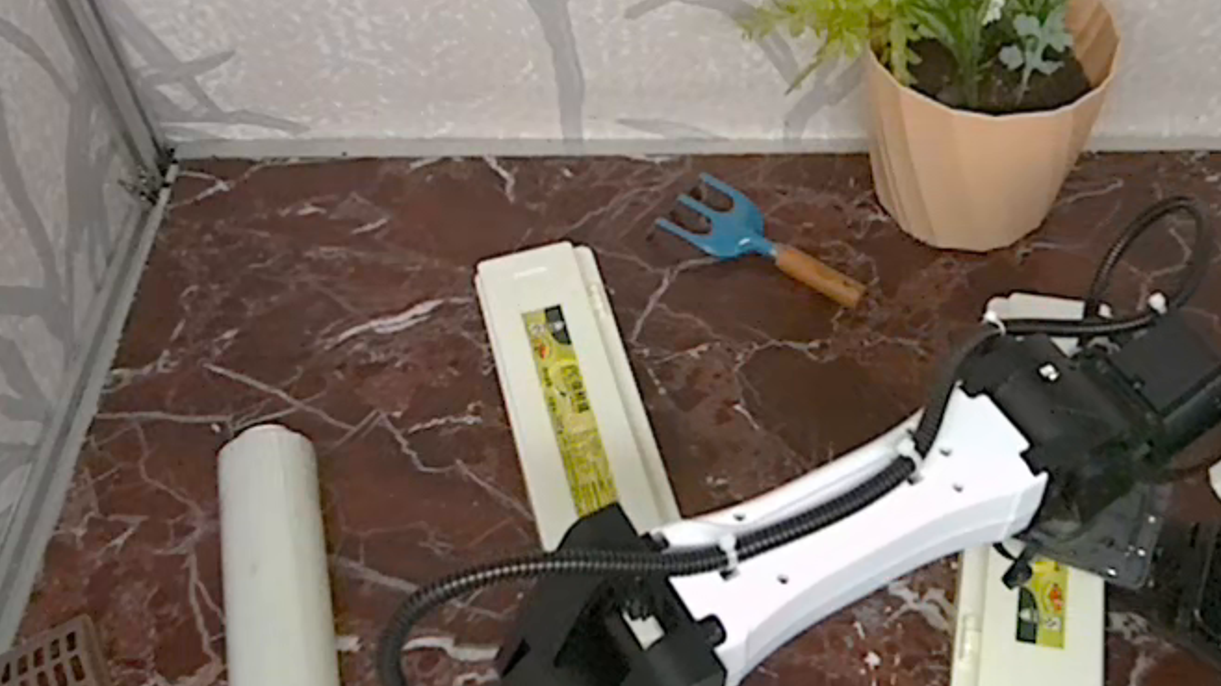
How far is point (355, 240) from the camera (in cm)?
116.8
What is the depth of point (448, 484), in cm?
101.6
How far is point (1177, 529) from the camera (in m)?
0.857
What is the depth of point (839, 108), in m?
1.247
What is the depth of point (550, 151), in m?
1.248
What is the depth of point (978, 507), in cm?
60.8
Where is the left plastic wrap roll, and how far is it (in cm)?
(284, 653), 88.3 cm
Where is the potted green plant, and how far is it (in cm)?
(989, 91), 111.1 cm
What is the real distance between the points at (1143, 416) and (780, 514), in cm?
21.3
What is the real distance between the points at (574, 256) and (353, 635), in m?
0.314
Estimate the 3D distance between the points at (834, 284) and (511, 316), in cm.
27.0
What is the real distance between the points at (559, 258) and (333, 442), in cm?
22.2
